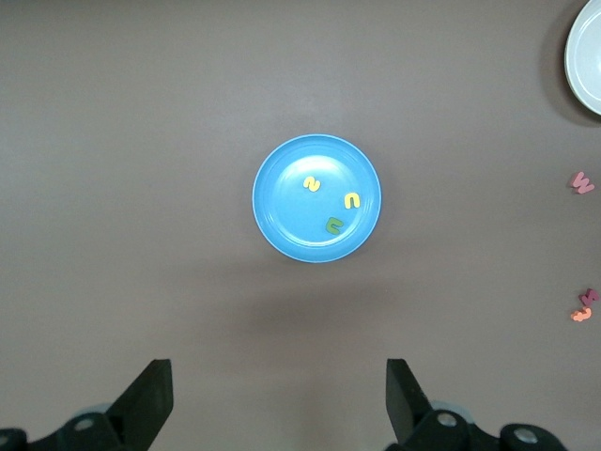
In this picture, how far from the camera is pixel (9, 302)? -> From where the picture was taken, pixel (9, 302) is about 608 mm away.
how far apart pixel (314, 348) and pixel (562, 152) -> Taking depth into account, pixel (314, 348) and pixel (562, 152) are 510 mm apart.
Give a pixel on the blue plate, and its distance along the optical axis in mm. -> (281, 217), 578 mm
